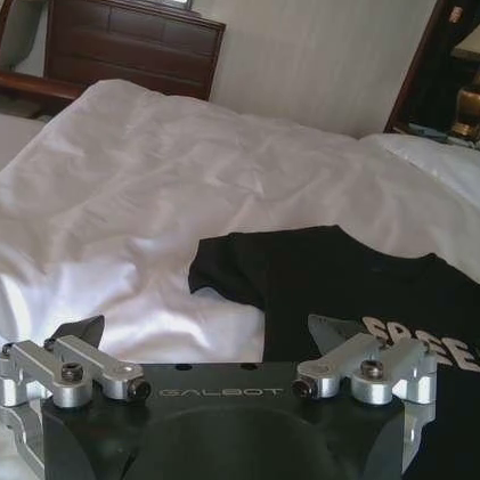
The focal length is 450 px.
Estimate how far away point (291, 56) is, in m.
3.498
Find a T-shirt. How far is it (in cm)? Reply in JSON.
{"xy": [303, 275], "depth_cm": 60.7}
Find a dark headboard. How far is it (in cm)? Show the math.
Pixel: (104, 35)
Opposite edges: (48, 29), (215, 65)
Size in the image = sqrt((215 - 48)**2 + (65 - 29)**2) = 171 px
Real size ~ 113.3 cm
Depth = focal length * real size / size in the image = 450 * 113.3 / 171 = 298.2 cm
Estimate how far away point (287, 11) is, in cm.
336.0
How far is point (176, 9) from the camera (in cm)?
302.2
